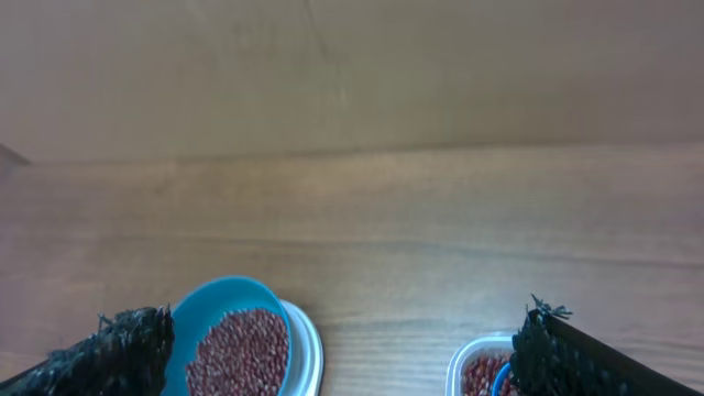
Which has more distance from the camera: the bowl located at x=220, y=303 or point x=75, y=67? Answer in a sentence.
Of point x=75, y=67 and the bowl located at x=220, y=303, the more remote from the camera is point x=75, y=67.
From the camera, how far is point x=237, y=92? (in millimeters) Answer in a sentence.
Point x=237, y=92 lies at roughly 522 mm from the camera.
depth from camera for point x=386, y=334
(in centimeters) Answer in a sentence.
Point x=386, y=334 is at a depth of 42.4 cm.
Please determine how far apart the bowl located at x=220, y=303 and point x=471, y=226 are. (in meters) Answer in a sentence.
Measured in 3D, the distance from the bowl located at x=220, y=303 to point x=471, y=226 is 0.328 m.
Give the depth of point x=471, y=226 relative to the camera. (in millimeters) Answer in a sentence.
Point x=471, y=226 is at a depth of 465 mm.
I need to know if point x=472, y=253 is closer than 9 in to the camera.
No
